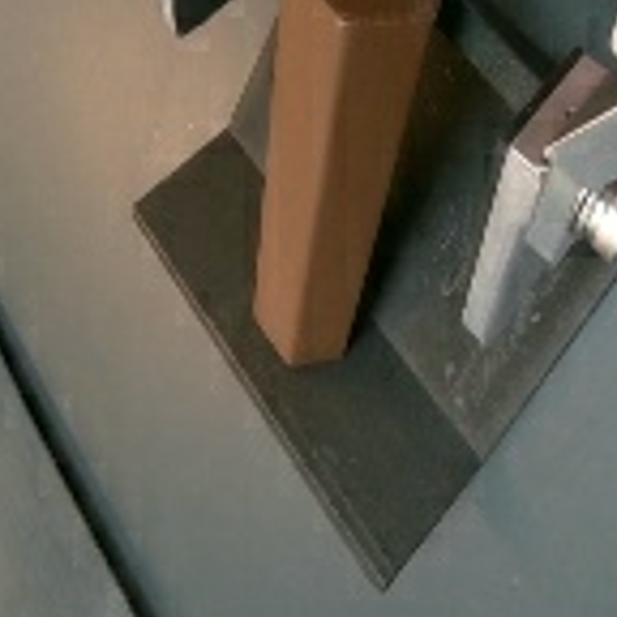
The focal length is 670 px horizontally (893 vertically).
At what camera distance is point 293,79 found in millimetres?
134

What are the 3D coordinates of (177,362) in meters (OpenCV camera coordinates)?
(-0.052, 0.016, 0.267)

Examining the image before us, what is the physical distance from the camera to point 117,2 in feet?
0.868

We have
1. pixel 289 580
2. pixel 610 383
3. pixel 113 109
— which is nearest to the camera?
pixel 610 383

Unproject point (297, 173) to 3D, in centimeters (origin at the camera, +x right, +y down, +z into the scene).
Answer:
(-0.2, -2.3, 14.8)

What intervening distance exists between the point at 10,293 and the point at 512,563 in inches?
9.73

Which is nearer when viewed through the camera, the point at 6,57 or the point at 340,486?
the point at 340,486

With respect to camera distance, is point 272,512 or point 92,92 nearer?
point 272,512

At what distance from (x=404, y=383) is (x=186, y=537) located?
11.8 centimetres

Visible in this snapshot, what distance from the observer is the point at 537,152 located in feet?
0.337

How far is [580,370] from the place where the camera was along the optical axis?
185 mm

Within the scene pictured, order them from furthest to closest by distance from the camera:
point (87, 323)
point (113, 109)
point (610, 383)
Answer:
point (87, 323) → point (113, 109) → point (610, 383)

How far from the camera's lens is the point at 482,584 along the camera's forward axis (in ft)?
0.681

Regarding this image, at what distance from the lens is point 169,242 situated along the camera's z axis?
21.5cm

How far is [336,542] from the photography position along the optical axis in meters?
0.235

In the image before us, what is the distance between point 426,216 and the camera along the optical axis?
0.646 feet

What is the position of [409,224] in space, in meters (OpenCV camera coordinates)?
(0.030, -0.019, 0.200)

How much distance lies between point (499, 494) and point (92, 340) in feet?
0.593

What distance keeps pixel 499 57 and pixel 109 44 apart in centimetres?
19.0

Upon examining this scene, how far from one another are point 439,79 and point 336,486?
0.302 ft

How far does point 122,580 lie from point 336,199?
205mm

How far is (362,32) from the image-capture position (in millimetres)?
117
